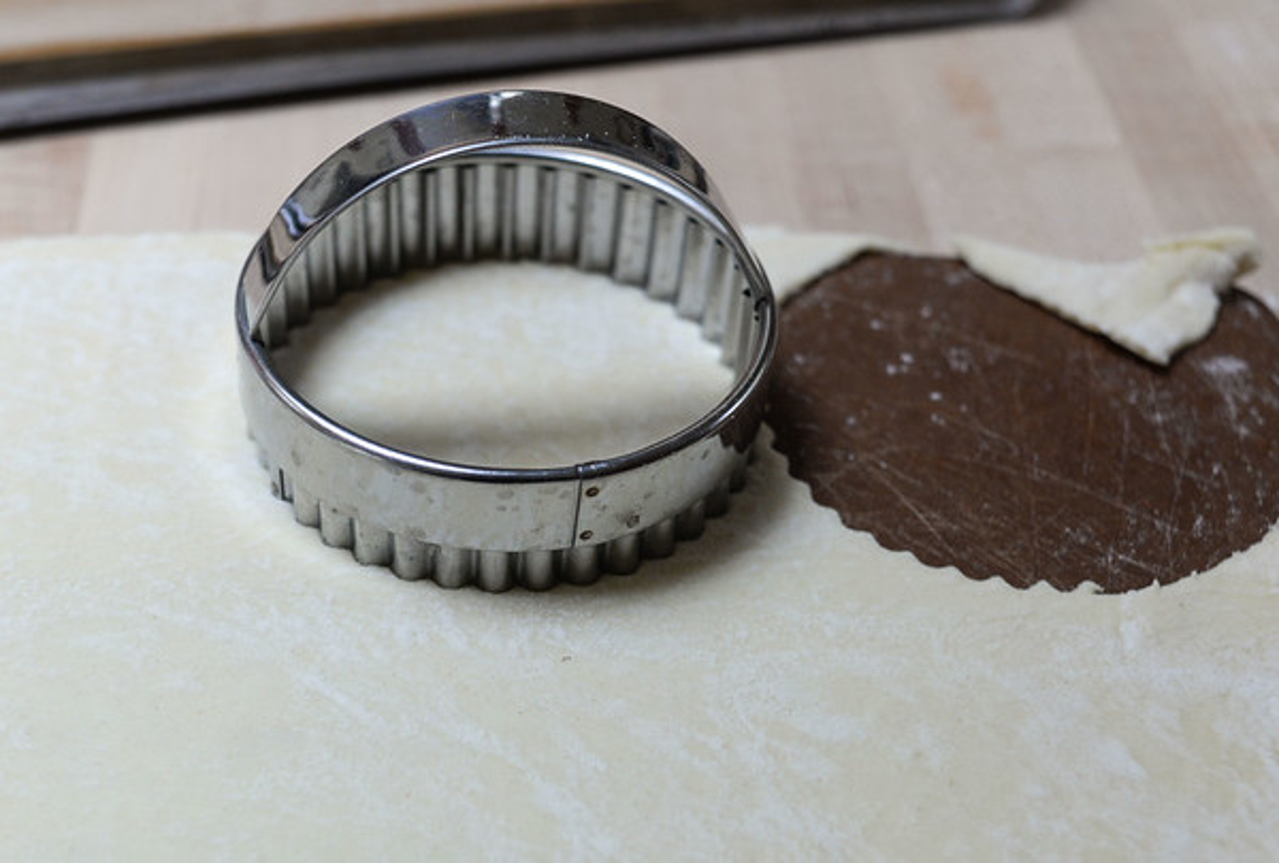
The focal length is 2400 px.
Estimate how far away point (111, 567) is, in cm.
38.4
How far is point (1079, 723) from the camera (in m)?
0.377
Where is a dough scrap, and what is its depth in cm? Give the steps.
Pixel: (1128, 288)
Opposite edges: (964, 261), (1252, 269)
Apparent span = √((1252 - 964)² + (269 - 261)²) = 288 px
True span ≈ 5.3 cm
Distance from the camera = focal length · true span / apparent span = 2400 · 5.3 / 288 = 44.2 cm
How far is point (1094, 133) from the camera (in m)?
0.499
